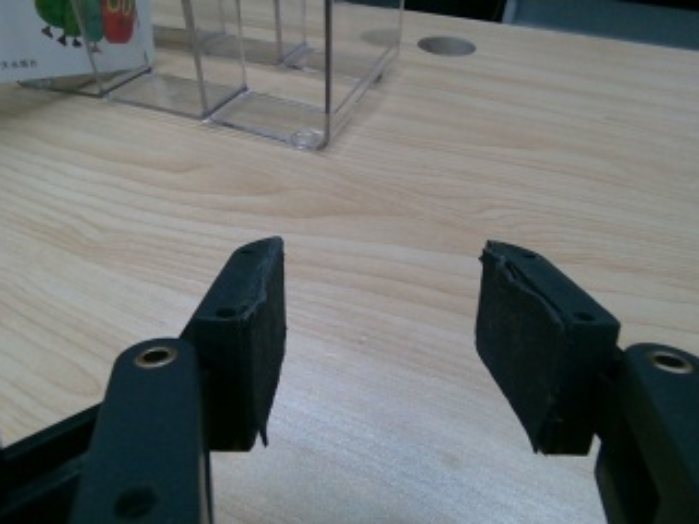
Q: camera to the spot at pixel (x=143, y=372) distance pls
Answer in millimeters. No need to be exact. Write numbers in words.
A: sixty-six millimetres
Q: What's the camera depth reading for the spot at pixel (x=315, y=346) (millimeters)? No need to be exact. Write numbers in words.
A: one hundred seventy-two millimetres
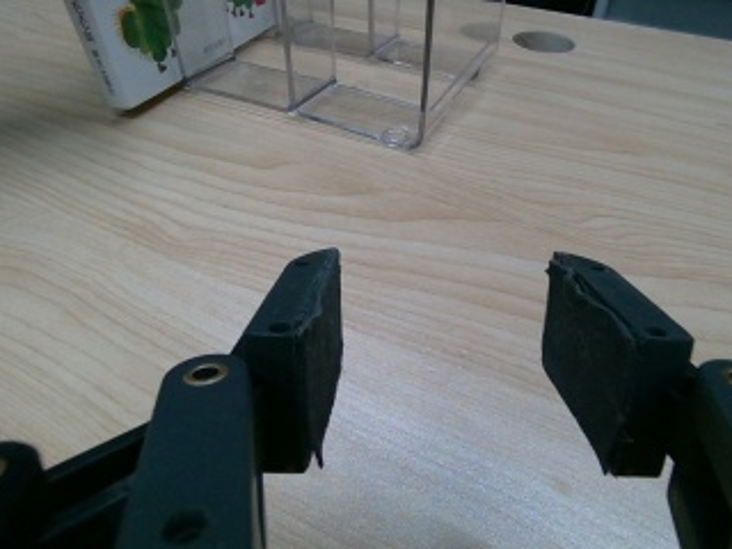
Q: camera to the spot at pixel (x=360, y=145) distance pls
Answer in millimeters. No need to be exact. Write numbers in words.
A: two hundred seventy-one millimetres
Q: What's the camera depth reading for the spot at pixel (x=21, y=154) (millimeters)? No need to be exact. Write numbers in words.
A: two hundred sixty-nine millimetres
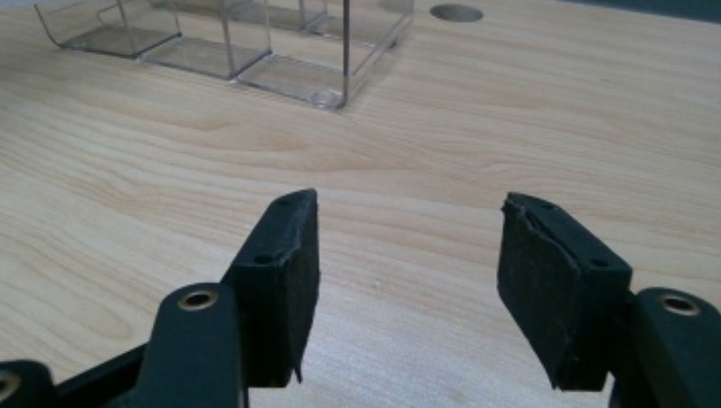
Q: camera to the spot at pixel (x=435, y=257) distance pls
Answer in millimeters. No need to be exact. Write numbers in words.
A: one hundred eighty-six millimetres
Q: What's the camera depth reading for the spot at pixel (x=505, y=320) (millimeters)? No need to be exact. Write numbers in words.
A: one hundred sixty-three millimetres
